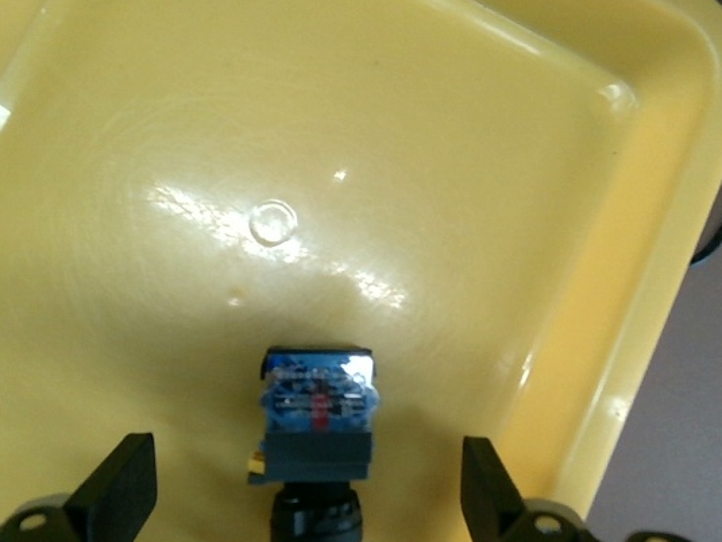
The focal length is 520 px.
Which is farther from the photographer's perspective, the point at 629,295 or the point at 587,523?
the point at 587,523

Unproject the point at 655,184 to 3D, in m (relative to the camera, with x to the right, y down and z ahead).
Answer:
(0.104, -0.031, 0.186)

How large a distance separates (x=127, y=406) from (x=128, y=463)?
50 mm

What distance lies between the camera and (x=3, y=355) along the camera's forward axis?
0.17m

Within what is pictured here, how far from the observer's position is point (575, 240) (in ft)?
0.66

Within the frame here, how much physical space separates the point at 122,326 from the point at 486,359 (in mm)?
131

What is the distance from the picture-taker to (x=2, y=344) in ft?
0.57

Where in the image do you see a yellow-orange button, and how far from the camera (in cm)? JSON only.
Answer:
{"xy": [317, 425], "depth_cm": 16.1}

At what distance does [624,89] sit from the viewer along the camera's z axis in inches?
8.18

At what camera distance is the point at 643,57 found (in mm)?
197

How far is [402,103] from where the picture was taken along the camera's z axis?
0.20m

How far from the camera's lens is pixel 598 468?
0.558 feet

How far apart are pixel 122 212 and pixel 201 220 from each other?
28mm

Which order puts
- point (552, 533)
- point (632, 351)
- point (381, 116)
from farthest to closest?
1. point (381, 116)
2. point (632, 351)
3. point (552, 533)

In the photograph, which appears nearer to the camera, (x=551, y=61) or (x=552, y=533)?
(x=552, y=533)

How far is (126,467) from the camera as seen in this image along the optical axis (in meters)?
0.13

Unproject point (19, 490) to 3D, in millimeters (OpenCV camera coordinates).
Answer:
(-114, 73, 172)

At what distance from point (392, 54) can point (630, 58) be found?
0.301ft
